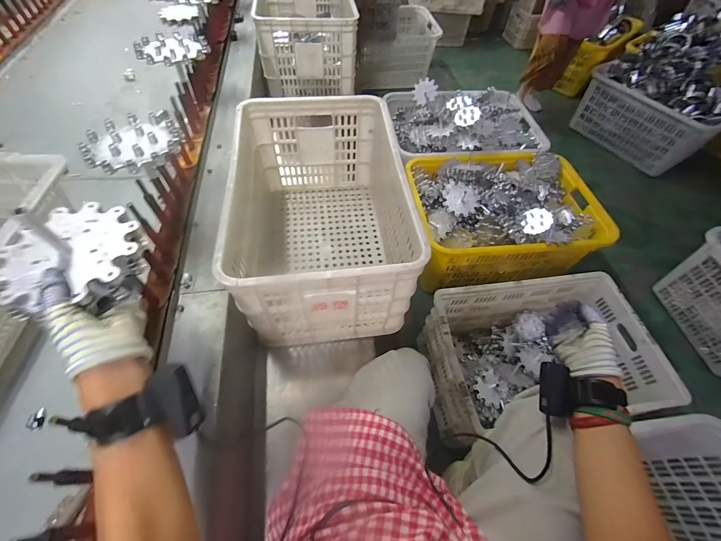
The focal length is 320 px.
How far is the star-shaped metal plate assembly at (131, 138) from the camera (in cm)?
54.5
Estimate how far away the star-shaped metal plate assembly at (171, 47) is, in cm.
71.6
